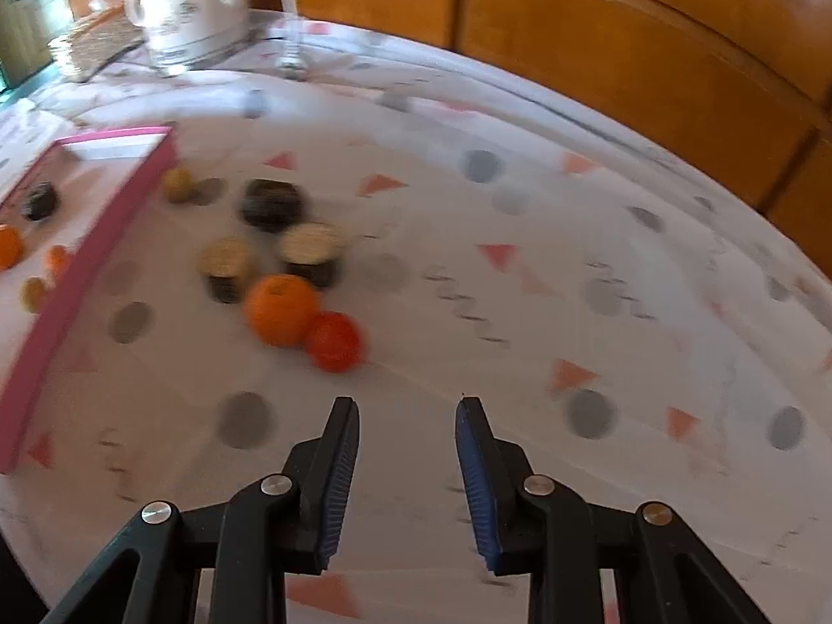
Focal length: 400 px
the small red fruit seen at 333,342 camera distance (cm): 19.6
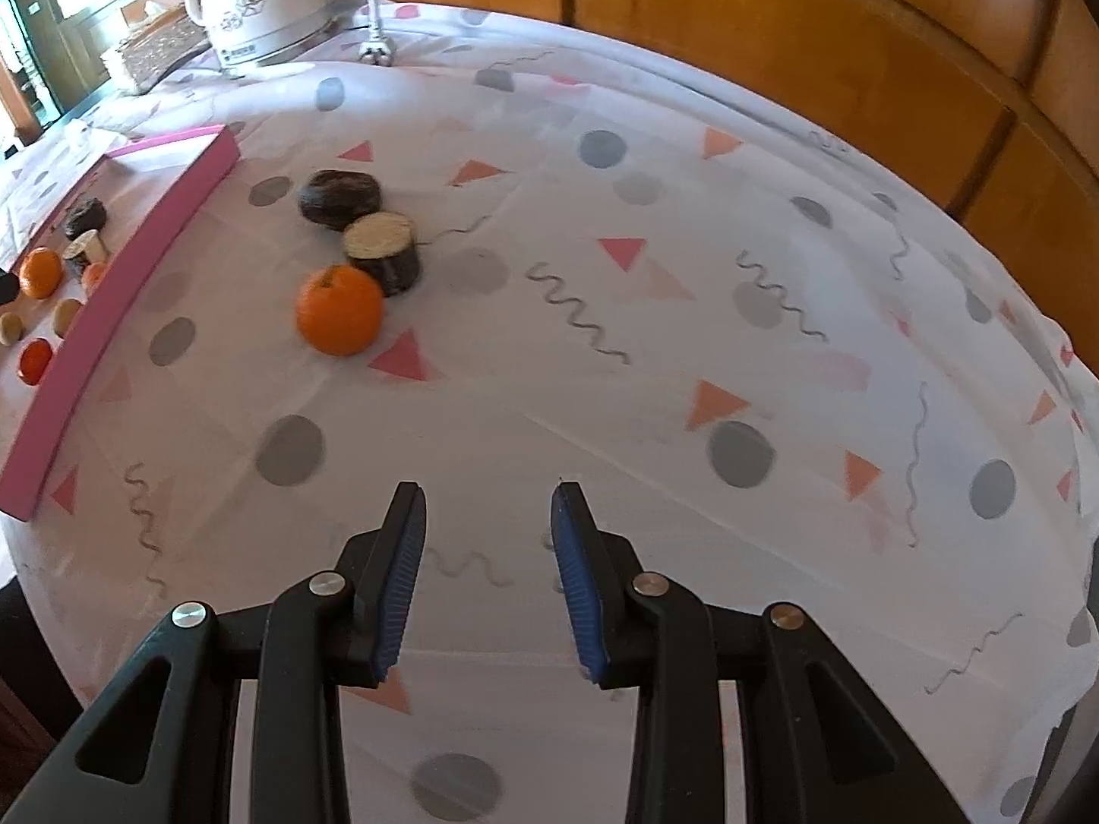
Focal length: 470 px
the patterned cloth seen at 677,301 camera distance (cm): 21.6
